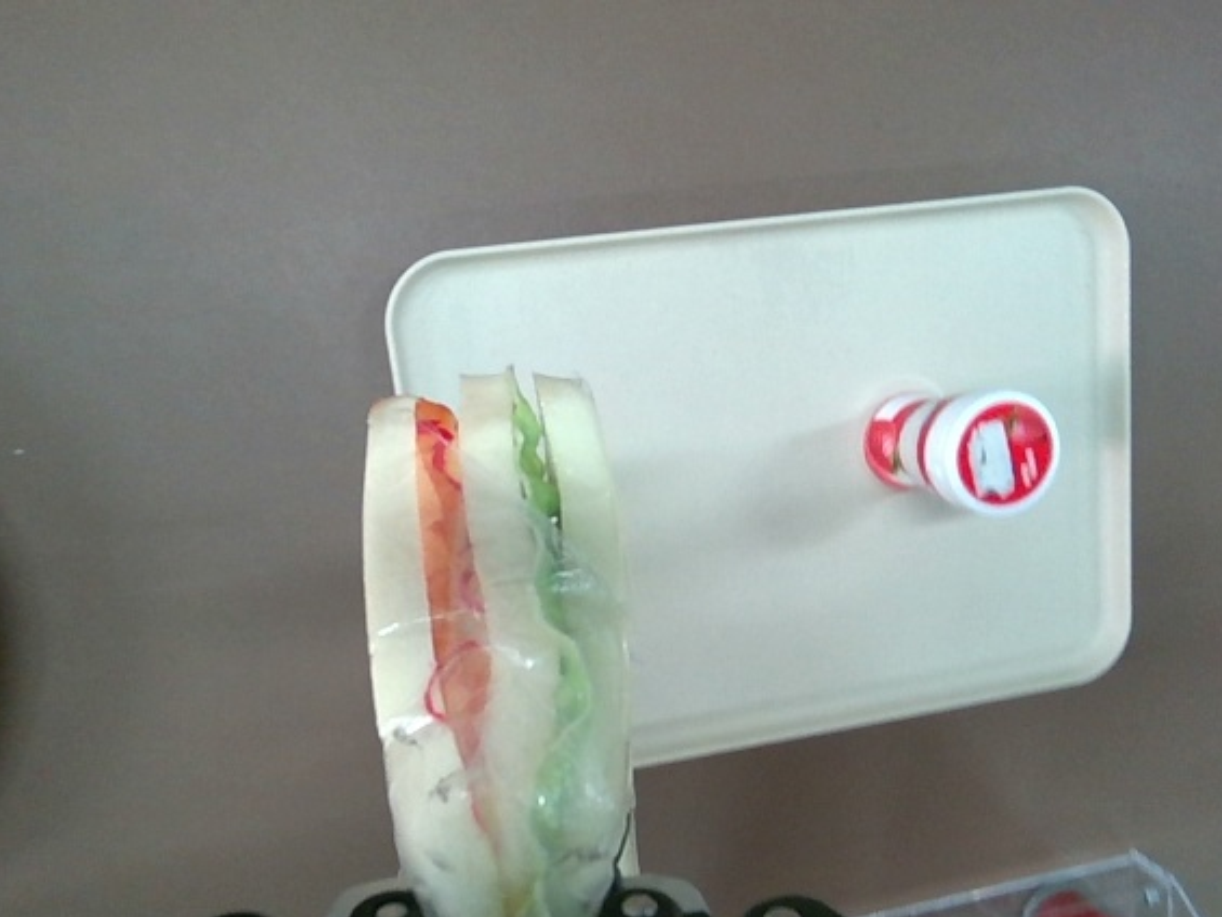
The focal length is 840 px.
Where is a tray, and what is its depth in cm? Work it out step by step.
Position in the image: (814, 600)
Edges: (750, 222), (803, 734)
Size in the image = √((803 − 750)² + (734 − 222)²) = 515 px
Real size ≈ 26.7 cm
Depth = focal length × real size / size in the image = 840 × 26.7 / 515 = 43.5 cm
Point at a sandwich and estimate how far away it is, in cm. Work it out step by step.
Position in the image: (496, 593)
Edges: (377, 714), (625, 698)
Size in the image = √((625 − 377)² + (714 − 698)²) = 249 px
Real size ≈ 3.9 cm
Depth = focal length × real size / size in the image = 840 × 3.9 / 249 = 13.2 cm
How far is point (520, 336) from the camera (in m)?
0.398
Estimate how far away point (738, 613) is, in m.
0.438
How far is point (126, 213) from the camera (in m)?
0.367
